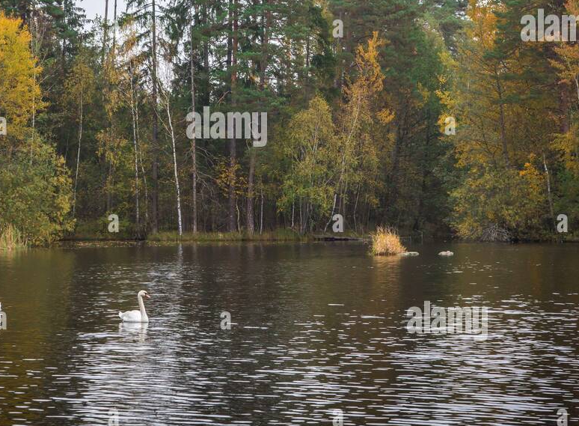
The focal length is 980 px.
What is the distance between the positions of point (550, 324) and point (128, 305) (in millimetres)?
13006

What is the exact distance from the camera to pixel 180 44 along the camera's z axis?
76.5 meters

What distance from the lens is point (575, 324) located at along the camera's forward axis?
27861 mm

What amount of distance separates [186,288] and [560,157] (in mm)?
43965

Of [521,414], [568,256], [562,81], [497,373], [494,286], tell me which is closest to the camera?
[521,414]

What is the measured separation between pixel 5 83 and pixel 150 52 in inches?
522

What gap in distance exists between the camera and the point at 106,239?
72.8m

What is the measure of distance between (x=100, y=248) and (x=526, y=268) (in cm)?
2866

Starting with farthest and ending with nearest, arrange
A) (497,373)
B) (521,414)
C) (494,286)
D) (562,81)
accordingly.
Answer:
(562,81)
(494,286)
(497,373)
(521,414)

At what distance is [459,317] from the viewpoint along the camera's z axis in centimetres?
2919

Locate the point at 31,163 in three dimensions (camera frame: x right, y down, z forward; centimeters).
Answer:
(-1730, -328, 6437)

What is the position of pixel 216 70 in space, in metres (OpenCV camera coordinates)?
(-5.57, -10.86, 74.02)

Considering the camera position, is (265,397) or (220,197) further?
(220,197)

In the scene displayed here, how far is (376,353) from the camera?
2273cm

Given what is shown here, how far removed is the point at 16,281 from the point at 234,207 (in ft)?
126

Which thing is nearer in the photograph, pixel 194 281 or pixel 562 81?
pixel 194 281

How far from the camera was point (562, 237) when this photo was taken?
236 feet

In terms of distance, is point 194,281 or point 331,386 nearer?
point 331,386

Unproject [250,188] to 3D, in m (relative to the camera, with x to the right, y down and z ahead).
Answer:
(-2.99, -1.88, 74.22)

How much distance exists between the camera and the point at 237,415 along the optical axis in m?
16.4

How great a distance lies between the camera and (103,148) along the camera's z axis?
74573 mm

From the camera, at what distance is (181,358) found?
2187 centimetres

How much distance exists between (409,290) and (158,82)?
136 feet
